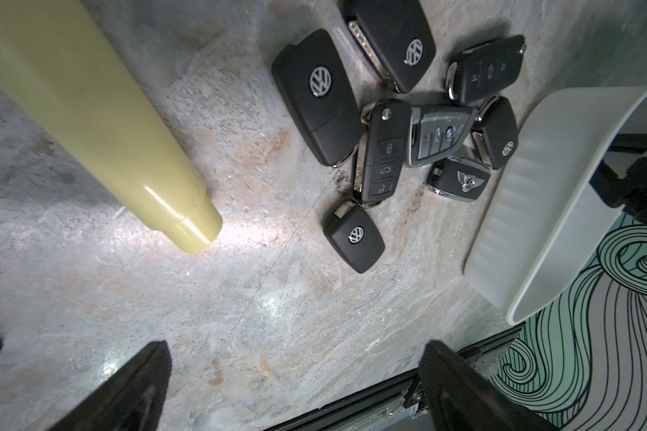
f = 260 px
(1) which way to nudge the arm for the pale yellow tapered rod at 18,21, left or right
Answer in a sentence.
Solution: Pretty sure it's left.
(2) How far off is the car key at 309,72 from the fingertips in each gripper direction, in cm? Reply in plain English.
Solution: Estimate: 0.8 cm to the right, 8.6 cm up and 7.2 cm forward.
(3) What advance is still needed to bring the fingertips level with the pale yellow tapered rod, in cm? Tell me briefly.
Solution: Around 1.8 cm to go.
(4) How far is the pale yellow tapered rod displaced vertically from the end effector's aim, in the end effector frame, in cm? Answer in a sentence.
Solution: That's 9.8 cm up, gripper frame.
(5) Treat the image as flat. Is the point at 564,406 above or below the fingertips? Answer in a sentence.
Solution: In the image, the point at 564,406 is below the fingertips.
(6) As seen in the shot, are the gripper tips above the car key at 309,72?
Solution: No.
